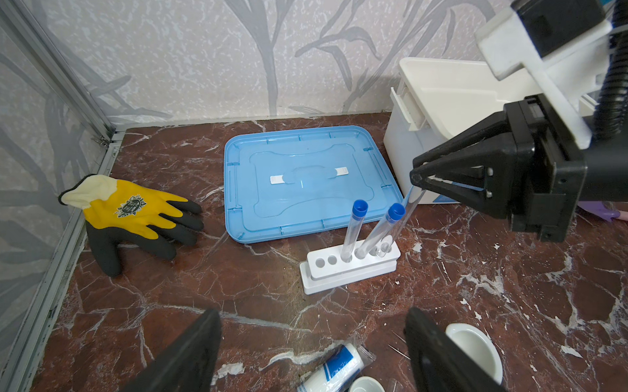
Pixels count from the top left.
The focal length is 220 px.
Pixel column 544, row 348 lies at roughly thirteen inches from the camera.
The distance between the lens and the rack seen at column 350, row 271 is thirteen inches.
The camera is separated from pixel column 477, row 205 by eight inches.
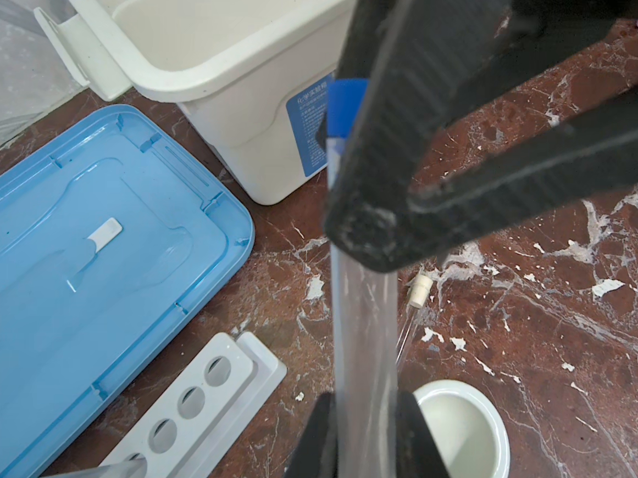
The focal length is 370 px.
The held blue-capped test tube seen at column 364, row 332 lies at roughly three inches from the camera.
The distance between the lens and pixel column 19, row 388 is thirteen inches.
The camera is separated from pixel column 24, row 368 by thirteen inches.
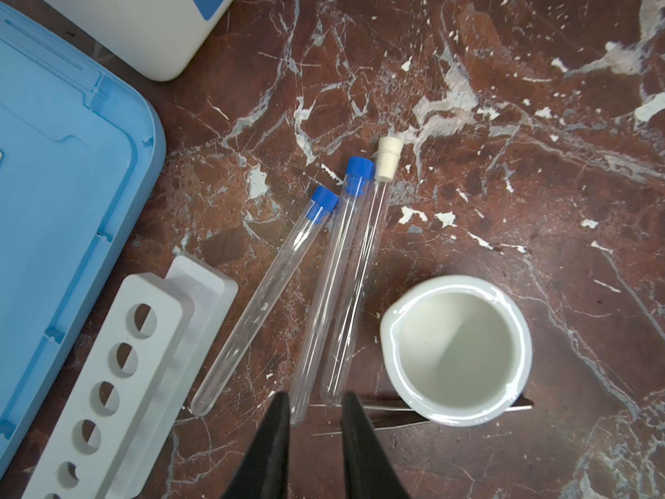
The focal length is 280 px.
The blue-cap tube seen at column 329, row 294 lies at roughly seven inches from the camera.
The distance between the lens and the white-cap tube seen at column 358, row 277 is seven inches.
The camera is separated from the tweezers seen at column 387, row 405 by seven inches.
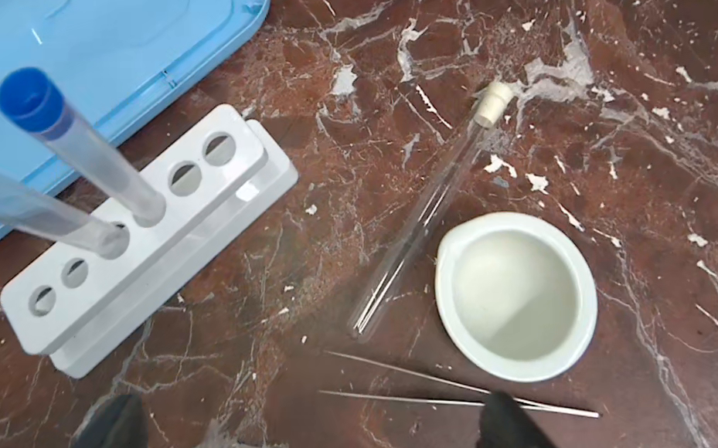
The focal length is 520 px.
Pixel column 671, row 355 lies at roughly eleven inches from the camera.
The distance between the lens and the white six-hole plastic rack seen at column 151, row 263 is ten inches.
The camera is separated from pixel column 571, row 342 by ten inches.
